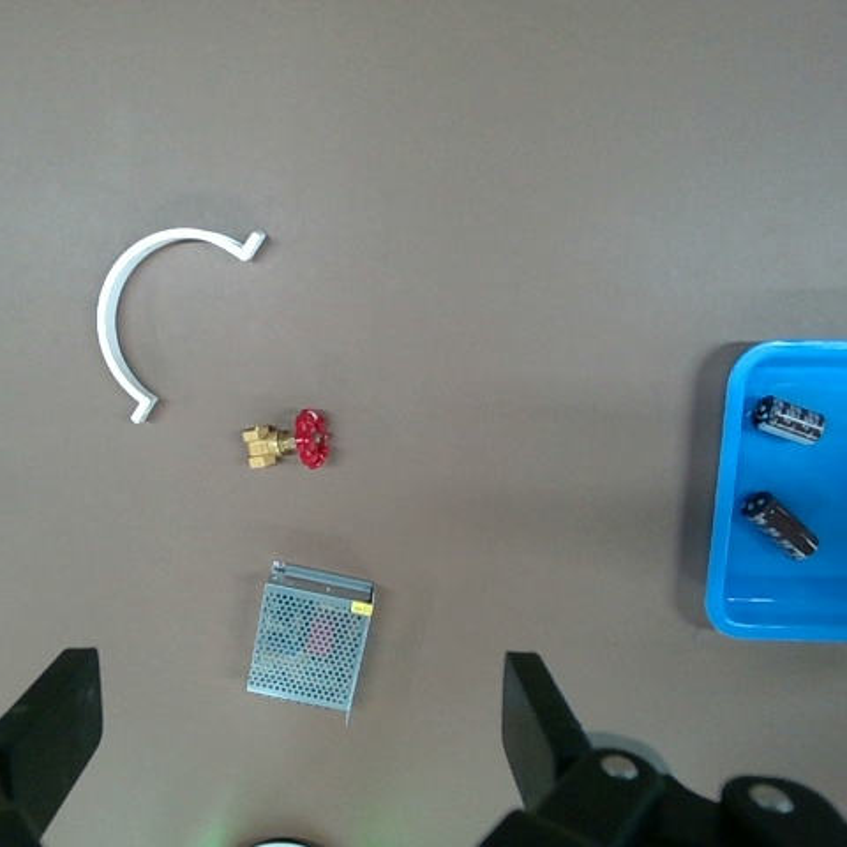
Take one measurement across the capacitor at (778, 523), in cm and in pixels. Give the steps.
True span ≈ 7.0 cm
Edge pixels: (749, 497), (812, 554)
Apparent span = sqrt((812 - 749)^2 + (554 - 497)^2) = 85 px
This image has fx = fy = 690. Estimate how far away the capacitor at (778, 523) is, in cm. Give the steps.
Depth = focal length * true span / apparent span = 690 * 7.0 / 85 = 56.8 cm
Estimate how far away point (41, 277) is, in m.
0.613
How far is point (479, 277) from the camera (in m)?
0.592
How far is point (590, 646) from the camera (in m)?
0.647
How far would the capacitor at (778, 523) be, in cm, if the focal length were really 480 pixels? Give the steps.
Depth = focal length * true span / apparent span = 480 * 7.0 / 85 = 39.5 cm
